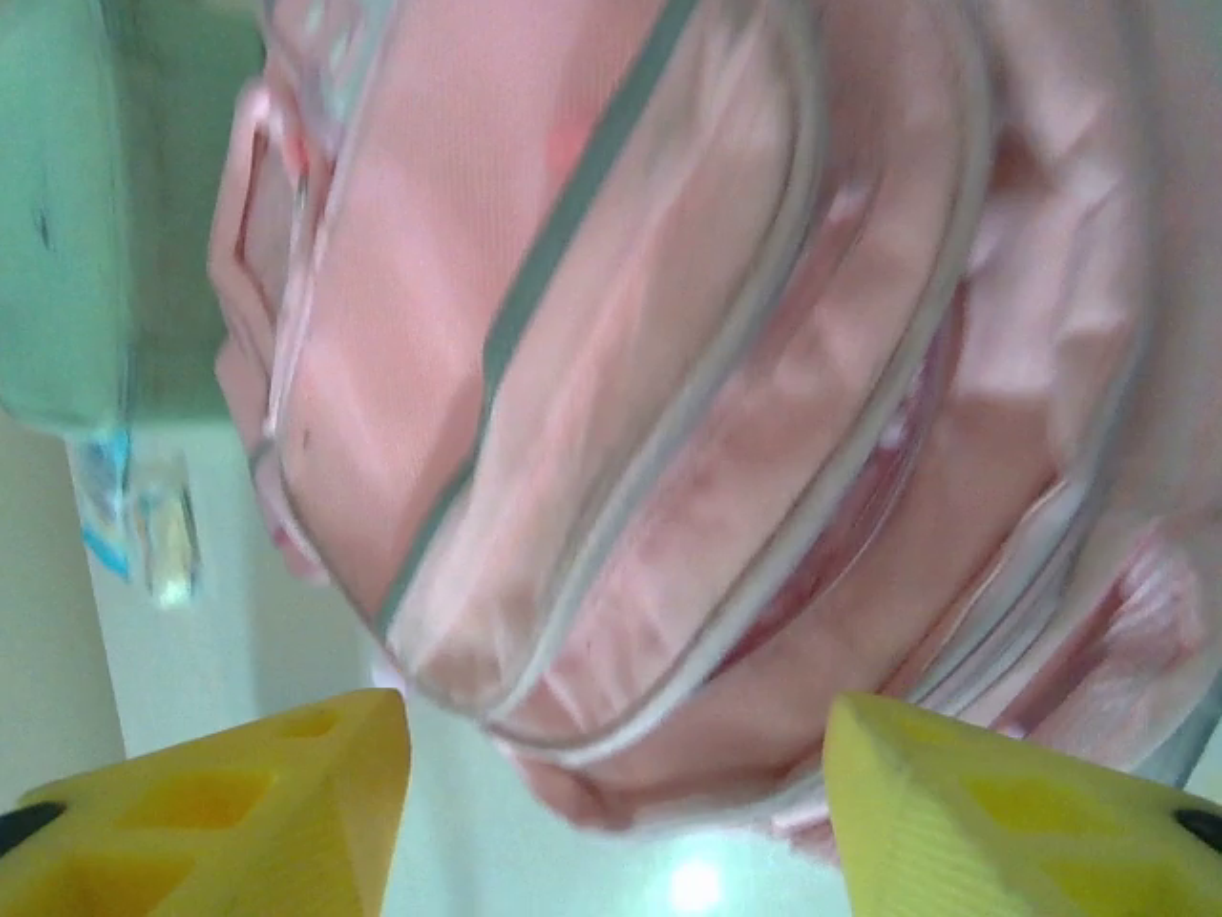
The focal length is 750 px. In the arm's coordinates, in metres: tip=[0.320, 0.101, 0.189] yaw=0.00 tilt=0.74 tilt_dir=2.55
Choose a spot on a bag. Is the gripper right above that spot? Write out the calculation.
Bag: pixel (690, 362)
Going straight down, the gripper lands at: (890, 568)
Offset right in the picture ≈ -0.029 m
Offset up in the picture ≈ 0.048 m
Picture right, in the arm's axes = (cos(yaw), sin(yaw)) = (cos(0.00), sin(0.00)) = (1.000, 0.000)
Picture up, in the arm's axes = (-sin(yaw), cos(yaw)) = (0.000, 1.000)
Move = offset right · picture right + offset up · picture up = -0.029 · (1.000, 0.000) + 0.048 · (0.000, 1.000) = (-0.029, 0.048) m
Target = tip + move = (0.320, 0.101) + (-0.029, 0.048) = (0.291, 0.149) m
Length of the move = √((-0.029)² + 0.048²) = 0.056 m
Lined up (within 0.02 m)? 0.056 ≥ 0.02, so no
